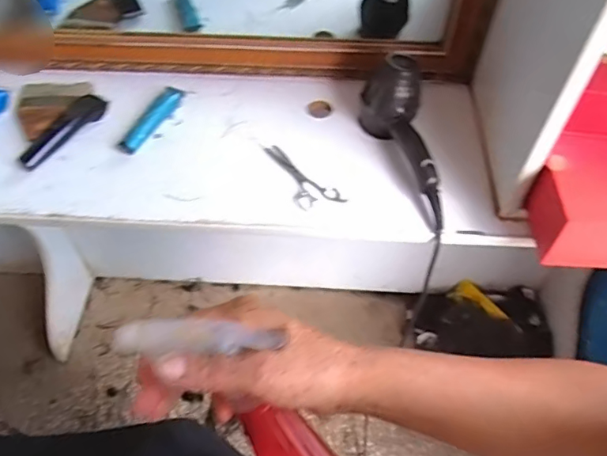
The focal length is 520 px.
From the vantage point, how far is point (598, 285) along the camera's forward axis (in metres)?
1.199

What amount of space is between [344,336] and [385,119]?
829 mm

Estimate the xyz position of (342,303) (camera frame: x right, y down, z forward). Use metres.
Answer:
(0.113, 0.219, 1.496)

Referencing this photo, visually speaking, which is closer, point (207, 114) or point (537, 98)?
point (537, 98)

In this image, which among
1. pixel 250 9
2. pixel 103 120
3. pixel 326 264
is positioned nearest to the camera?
pixel 103 120

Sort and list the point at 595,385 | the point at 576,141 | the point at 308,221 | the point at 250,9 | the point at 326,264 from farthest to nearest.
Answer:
the point at 326,264, the point at 250,9, the point at 308,221, the point at 576,141, the point at 595,385

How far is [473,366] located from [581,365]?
0.075 meters

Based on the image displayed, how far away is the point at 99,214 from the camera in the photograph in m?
0.749

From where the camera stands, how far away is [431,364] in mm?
305

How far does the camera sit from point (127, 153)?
816 millimetres

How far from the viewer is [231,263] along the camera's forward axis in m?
1.489

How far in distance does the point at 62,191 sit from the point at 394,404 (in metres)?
0.652

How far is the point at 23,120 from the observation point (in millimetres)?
844

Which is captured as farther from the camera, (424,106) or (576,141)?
(424,106)

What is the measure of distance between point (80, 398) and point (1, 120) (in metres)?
0.693

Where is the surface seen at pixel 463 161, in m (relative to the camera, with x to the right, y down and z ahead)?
(0.251, -0.103, 0.809)

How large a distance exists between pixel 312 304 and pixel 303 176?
77.2 cm

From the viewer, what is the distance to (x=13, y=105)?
86.3 cm

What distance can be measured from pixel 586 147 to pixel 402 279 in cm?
81.2

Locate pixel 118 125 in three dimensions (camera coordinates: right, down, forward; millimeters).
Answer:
(-301, -166, 839)

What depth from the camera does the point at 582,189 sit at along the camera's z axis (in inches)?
25.03

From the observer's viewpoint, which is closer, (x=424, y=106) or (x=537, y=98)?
(x=537, y=98)

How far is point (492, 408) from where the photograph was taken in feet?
0.994
